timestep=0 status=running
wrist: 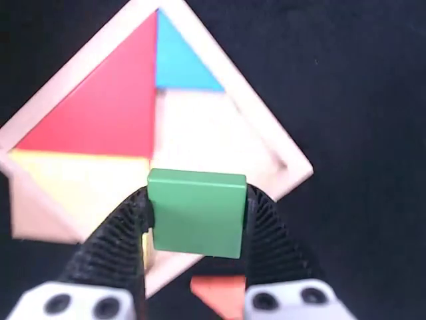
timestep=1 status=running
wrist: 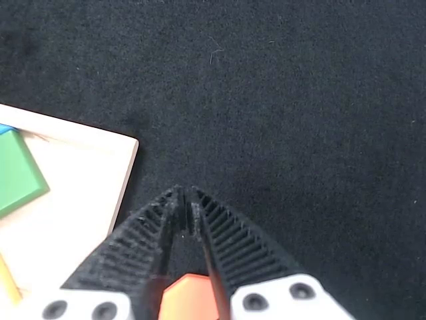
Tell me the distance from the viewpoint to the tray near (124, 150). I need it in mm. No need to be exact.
Roughly 161 mm.
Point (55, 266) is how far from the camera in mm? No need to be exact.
Roughly 152 mm.
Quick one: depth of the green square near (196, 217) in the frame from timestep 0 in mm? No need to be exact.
Roughly 123 mm.
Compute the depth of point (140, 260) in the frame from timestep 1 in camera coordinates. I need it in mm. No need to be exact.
Roughly 90 mm.
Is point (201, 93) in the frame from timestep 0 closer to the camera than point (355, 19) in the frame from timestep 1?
Yes.
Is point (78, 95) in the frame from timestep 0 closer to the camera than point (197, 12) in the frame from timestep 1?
Yes.
